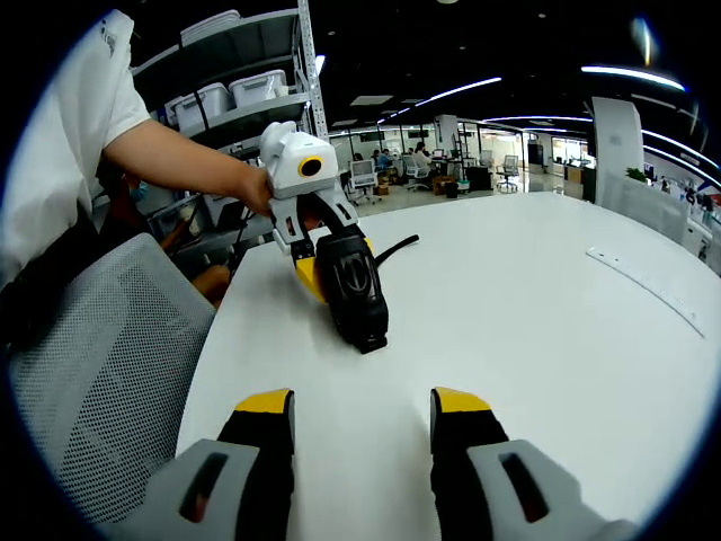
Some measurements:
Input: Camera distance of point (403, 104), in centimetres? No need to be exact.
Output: About 455 centimetres
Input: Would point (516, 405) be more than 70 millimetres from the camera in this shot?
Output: Yes
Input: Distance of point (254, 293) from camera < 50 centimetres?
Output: Yes
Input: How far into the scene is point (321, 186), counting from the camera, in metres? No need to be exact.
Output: About 0.26 metres
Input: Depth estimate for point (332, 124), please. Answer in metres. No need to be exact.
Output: About 4.94 metres
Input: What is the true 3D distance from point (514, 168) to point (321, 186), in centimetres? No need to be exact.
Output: About 573 centimetres
